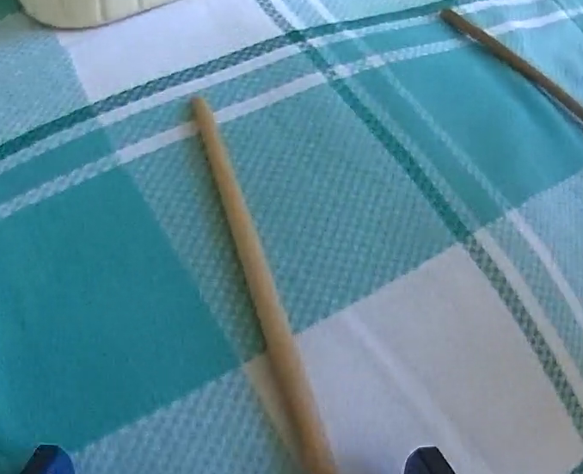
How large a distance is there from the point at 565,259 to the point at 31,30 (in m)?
0.209

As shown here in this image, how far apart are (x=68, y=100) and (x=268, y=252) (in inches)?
3.35

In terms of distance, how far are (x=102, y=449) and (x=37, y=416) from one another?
1.8 centimetres

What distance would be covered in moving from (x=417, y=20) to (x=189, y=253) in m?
0.148

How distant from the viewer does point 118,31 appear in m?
0.181

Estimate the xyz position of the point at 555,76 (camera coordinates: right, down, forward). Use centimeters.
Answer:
(12.1, -7.6, 21.4)

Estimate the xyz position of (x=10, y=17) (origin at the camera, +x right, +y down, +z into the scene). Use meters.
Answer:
(-0.109, -0.094, 0.181)

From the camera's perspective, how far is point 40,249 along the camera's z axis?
133mm

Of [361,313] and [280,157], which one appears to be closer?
[361,313]

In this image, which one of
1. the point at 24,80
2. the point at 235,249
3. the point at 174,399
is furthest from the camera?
the point at 24,80

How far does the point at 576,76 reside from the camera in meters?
0.219

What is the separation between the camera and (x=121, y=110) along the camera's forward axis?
162mm

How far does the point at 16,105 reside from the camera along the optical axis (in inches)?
6.20

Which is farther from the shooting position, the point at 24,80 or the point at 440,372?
the point at 24,80

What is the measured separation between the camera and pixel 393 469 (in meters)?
0.120

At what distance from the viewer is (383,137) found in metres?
0.172

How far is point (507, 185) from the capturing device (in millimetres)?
172

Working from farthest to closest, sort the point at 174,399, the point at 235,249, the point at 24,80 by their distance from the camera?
1. the point at 24,80
2. the point at 235,249
3. the point at 174,399

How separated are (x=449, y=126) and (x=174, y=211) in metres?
0.100

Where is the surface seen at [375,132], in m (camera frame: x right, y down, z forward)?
(0.028, -0.035, 0.172)

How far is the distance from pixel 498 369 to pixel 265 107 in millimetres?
107

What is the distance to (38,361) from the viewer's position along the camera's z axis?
4.66 inches

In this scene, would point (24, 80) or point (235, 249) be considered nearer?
point (235, 249)
